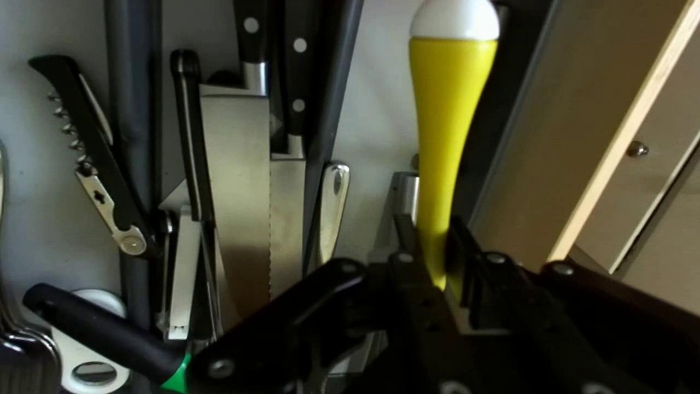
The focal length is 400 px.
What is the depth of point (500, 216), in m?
0.281
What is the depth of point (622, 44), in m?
0.214
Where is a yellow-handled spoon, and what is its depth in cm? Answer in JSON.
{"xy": [455, 30], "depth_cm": 11.8}
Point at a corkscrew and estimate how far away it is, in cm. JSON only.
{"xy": [105, 185], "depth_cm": 23.2}
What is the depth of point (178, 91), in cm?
22.2
